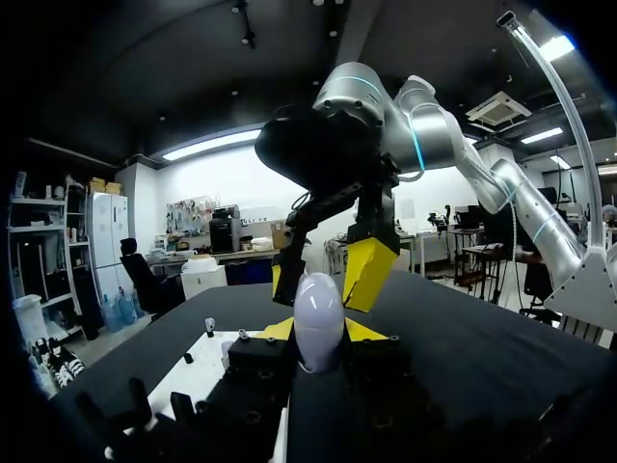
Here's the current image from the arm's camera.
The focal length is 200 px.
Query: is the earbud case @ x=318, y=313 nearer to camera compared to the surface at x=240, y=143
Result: Yes
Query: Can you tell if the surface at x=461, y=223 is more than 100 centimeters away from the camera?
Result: Yes
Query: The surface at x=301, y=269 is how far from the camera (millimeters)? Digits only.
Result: 198
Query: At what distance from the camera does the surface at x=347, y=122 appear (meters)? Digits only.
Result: 0.172
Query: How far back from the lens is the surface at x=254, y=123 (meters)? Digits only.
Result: 2.648
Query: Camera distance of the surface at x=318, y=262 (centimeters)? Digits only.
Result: 305.4
